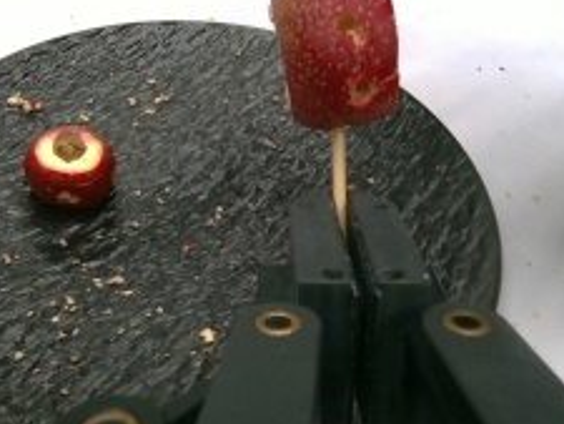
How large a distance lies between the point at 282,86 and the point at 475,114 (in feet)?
0.35

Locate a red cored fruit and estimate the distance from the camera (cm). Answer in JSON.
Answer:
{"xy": [334, 43], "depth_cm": 7.8}

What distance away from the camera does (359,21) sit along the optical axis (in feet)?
0.26

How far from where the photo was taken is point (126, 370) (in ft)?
0.49

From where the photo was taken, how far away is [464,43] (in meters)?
0.33

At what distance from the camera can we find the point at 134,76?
0.784 feet

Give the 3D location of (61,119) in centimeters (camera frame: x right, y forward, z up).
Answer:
(-8.8, 21.5, 3.7)

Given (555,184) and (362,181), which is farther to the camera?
(555,184)

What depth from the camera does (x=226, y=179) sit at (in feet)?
0.70

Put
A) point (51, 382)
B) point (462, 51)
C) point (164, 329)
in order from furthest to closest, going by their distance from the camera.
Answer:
point (462, 51) → point (164, 329) → point (51, 382)

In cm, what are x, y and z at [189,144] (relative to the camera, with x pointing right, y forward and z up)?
(-3.8, 22.1, 2.8)

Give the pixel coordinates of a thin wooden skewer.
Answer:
(339, 174)

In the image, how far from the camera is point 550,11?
14.94 inches

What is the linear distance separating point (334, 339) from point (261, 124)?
0.17m

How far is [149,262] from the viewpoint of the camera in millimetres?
180

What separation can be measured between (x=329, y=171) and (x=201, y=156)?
5.2cm

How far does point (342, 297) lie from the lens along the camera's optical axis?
7.4 centimetres

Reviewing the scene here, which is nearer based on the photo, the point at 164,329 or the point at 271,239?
the point at 164,329

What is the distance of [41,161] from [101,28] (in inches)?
3.74
